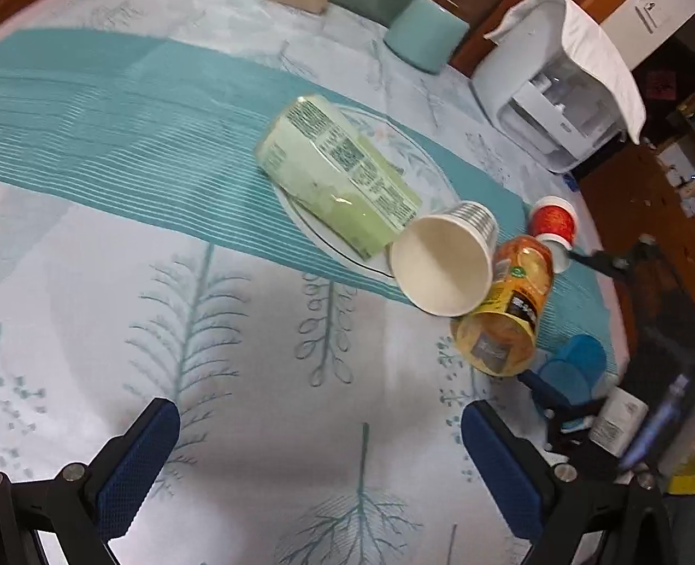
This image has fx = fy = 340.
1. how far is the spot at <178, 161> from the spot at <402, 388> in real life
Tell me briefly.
It comes to 22.0 centimetres.
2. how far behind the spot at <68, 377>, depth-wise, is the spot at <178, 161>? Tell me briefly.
My estimate is 8.1 centimetres.
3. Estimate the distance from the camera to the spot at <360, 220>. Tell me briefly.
Its depth is about 20.5 centimetres.
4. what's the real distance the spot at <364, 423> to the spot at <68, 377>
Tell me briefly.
~17.3 centimetres
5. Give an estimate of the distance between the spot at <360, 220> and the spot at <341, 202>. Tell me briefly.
About 1.6 centimetres.
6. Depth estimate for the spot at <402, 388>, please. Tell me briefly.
Its depth is about 21.5 centimetres.
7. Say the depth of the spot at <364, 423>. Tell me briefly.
That's 19.2 centimetres.
